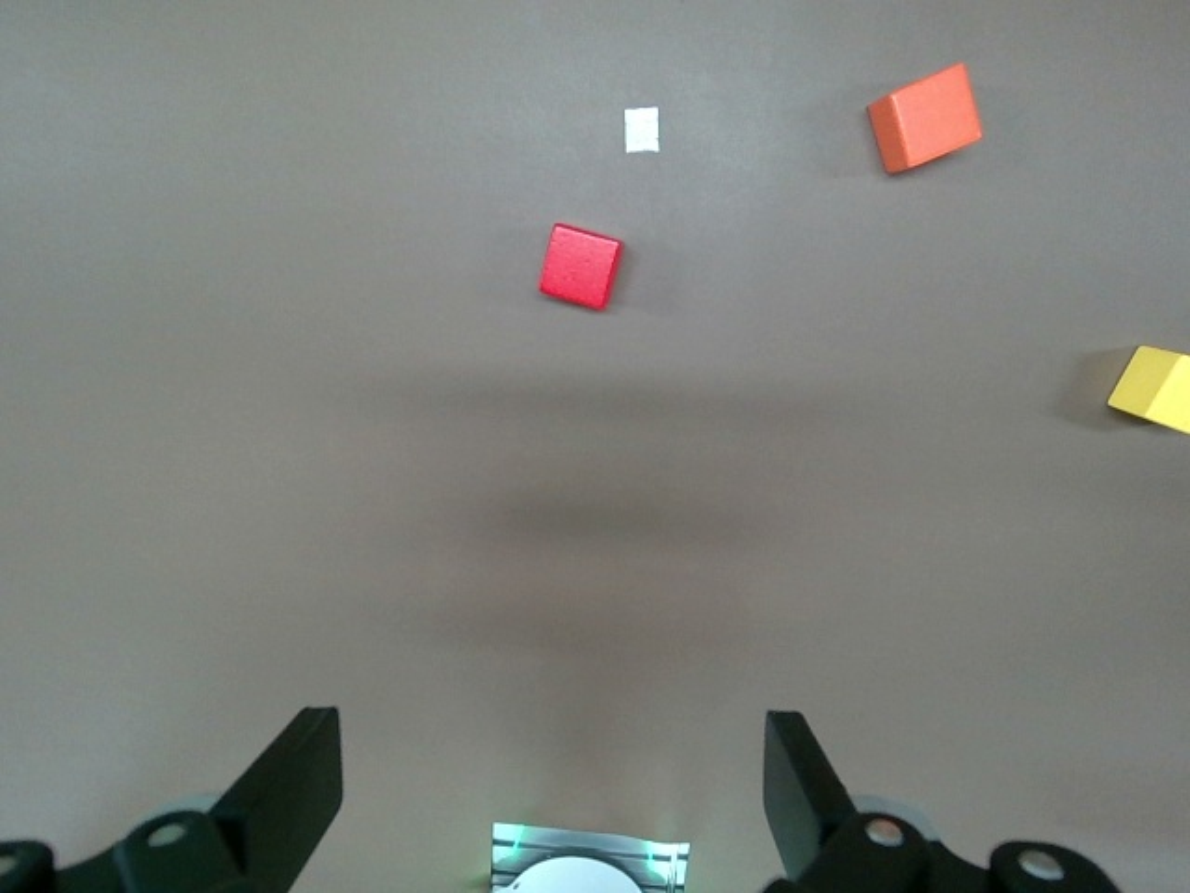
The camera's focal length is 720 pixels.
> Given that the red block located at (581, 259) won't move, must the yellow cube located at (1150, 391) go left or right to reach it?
left
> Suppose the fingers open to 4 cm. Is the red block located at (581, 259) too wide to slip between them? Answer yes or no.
yes
